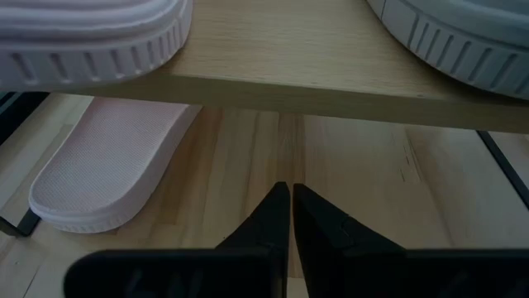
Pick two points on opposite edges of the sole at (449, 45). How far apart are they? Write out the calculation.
True size ≈ 1.3 cm
Edges: (440, 70), (456, 28)
Size in the image = sqrt((456 - 440)^2 + (70 - 28)^2) = 45 px
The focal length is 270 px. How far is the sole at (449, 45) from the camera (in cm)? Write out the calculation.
Distance = focal length * true size / size in the image = 270 * 1.3 / 45 = 7.8 cm
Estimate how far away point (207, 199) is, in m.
0.22
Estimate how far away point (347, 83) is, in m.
0.09
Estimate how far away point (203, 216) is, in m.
0.21
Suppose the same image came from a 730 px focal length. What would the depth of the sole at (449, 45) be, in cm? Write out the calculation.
Distance = focal length * true size / size in the image = 730 * 1.3 / 45 = 21.1 cm
